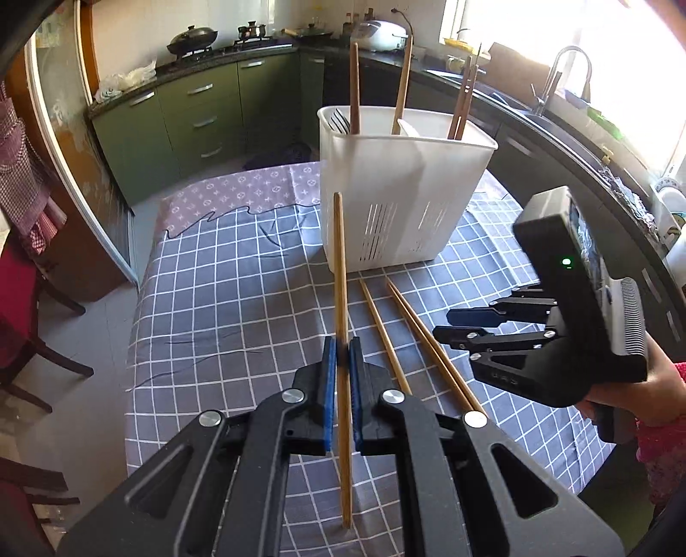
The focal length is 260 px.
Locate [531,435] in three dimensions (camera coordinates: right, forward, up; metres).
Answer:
(0.198, 0.183, -0.160)

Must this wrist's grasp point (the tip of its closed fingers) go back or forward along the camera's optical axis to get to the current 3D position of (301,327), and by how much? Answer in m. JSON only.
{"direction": "forward", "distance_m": 0.114}

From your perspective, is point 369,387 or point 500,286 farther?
point 500,286

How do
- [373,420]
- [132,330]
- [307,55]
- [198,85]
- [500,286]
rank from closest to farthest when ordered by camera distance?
1. [373,420]
2. [132,330]
3. [500,286]
4. [198,85]
5. [307,55]

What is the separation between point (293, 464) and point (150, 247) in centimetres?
146.5

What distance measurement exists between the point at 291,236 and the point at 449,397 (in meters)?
0.24

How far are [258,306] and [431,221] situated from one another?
0.19 metres

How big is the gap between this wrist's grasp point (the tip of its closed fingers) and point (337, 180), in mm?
116

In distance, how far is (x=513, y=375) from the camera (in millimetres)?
127

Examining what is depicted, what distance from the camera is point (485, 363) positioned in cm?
14.5

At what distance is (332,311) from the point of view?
0.26m

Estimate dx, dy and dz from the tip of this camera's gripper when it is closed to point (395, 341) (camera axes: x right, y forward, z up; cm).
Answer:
(5.2, 11.1, -2.3)

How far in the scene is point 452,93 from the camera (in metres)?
0.68

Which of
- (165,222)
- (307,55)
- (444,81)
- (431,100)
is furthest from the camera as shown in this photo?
(307,55)

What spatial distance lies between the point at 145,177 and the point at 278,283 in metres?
1.58

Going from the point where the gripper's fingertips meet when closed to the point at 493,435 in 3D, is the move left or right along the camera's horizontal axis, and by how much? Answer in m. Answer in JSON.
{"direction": "right", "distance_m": 0.043}

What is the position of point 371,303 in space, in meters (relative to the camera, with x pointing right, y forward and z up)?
(0.031, 0.260, -0.023)

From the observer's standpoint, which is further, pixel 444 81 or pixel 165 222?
pixel 444 81

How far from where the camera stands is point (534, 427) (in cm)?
18.7

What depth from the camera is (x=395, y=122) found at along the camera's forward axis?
19.4cm

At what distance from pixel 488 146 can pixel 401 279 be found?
0.542 feet

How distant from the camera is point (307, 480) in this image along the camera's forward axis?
0.544 ft

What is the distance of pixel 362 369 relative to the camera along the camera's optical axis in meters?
0.10

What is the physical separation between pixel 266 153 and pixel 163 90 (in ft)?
2.95

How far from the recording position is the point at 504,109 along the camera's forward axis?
58.7cm

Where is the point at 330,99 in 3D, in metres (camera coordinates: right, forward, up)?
(-0.054, 1.210, 1.005)

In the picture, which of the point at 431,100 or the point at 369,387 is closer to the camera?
the point at 369,387
